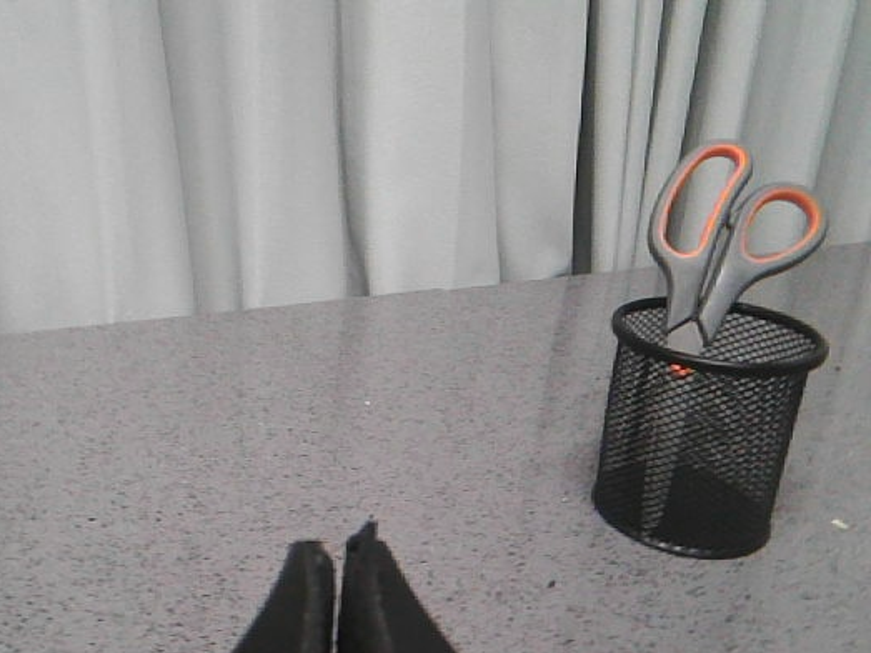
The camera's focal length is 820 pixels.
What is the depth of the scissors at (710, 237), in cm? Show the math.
Real span ≈ 6.2 cm
Edges: (664, 186), (751, 283)
Span in the image = √((751 - 664)² + (283 - 186)²) = 130 px
Distance from the camera = focal length × real span / span in the image = 820 × 6.2 / 130 = 39.1 cm
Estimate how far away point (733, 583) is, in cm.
36.1
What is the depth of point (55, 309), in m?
0.629
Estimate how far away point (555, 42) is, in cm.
71.4
